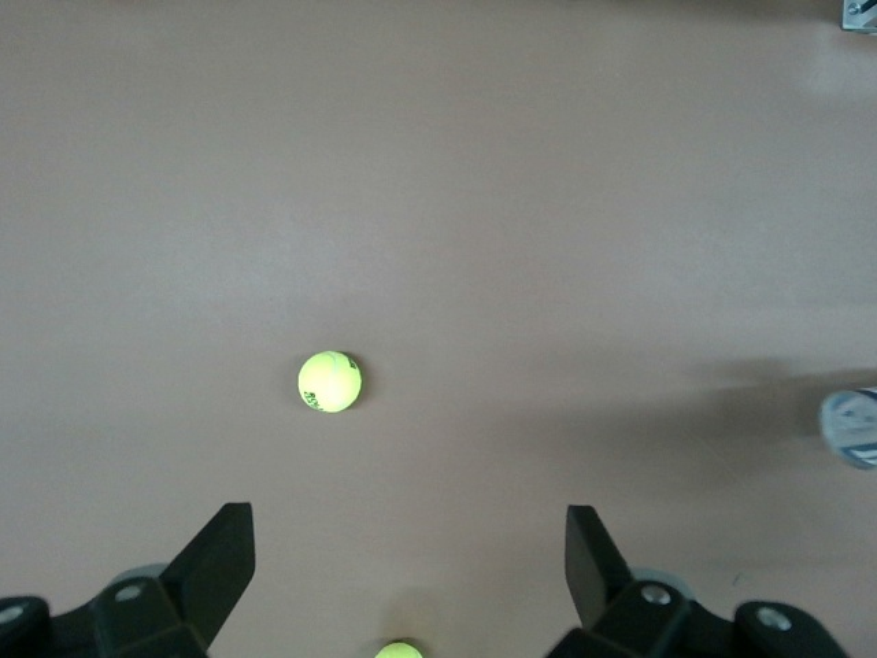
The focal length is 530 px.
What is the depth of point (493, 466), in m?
0.63
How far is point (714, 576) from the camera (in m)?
0.64
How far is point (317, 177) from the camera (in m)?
0.61
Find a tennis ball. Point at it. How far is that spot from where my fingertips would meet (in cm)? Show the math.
Where the fingertips would meet: at (409, 535), depth ≈ 16.4 cm
Tennis ball: at (330, 377), depth ≈ 56.7 cm
Ahead = object depth - fingertip depth = 56.7 - 16.4 = 40.3 cm
Right of the fingertips ≈ -10.9 cm
Down from the fingertips ≈ -1.7 cm
Total distance = sqrt(ahead^2 + right^2 + down^2) = sqrt(40.3^2 + (-10.9)^2 + (-1.7)^2) = 41.8 cm
